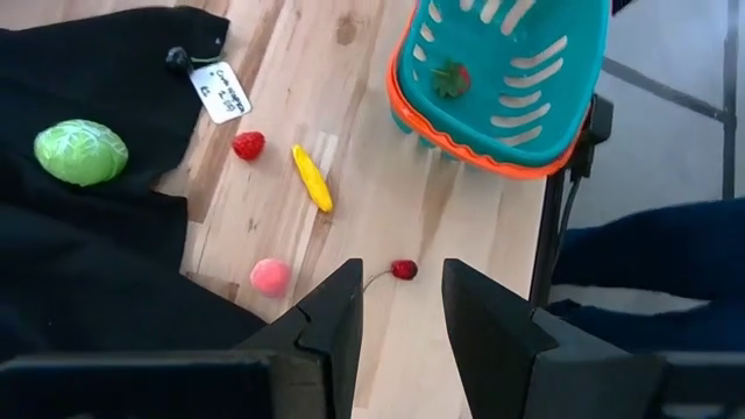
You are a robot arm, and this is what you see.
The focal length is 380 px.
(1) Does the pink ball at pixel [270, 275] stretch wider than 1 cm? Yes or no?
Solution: yes
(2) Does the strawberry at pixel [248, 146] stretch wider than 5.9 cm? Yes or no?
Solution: no
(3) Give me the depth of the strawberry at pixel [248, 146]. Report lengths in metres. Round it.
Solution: approx. 0.32 m
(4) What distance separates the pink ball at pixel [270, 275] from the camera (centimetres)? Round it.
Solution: approx. 30 cm
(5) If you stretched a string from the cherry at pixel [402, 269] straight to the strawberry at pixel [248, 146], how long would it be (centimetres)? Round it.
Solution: approx. 17 cm
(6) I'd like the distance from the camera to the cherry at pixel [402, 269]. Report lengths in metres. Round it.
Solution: approx. 0.34 m
